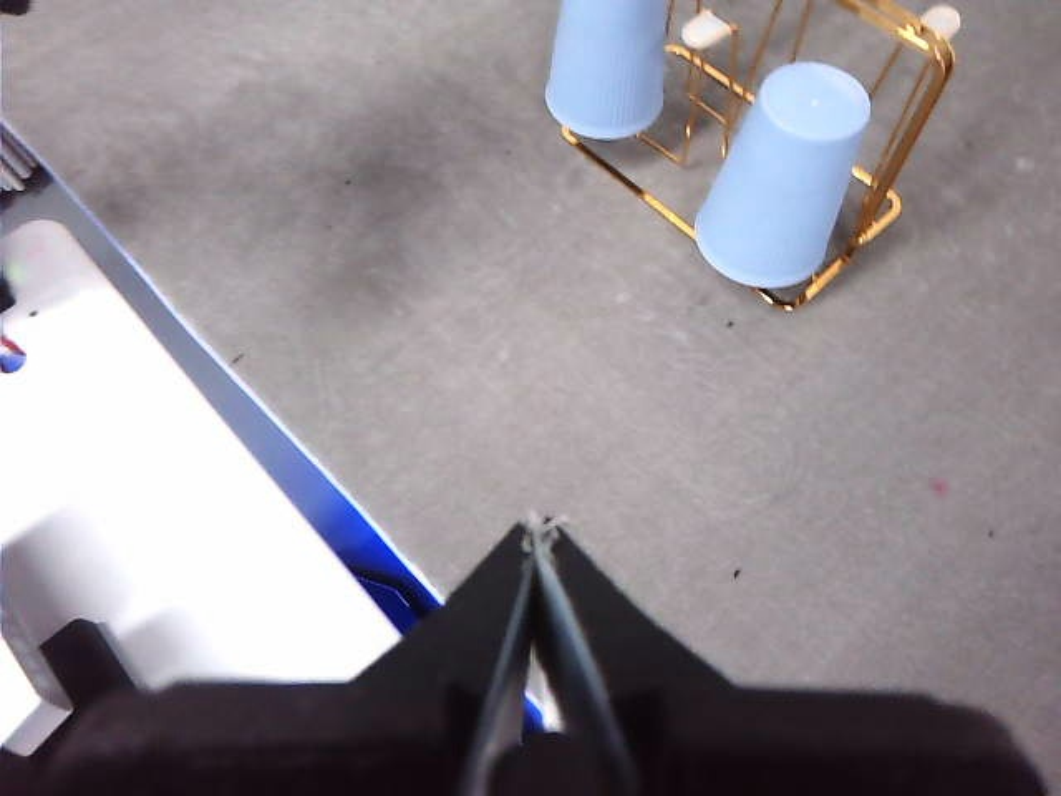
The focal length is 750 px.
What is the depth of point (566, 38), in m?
0.466
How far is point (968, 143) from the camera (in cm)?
55.0
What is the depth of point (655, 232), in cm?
53.0
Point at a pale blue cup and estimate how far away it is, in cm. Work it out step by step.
Position in the image: (768, 214)
Edges: (744, 284), (818, 64)
Apparent size = √((818 - 744)² + (284 - 64)²) = 232 px
Real size ≈ 12.6 cm
Depth = focal length · real size / apparent size = 750 · 12.6 / 232 = 40.7 cm
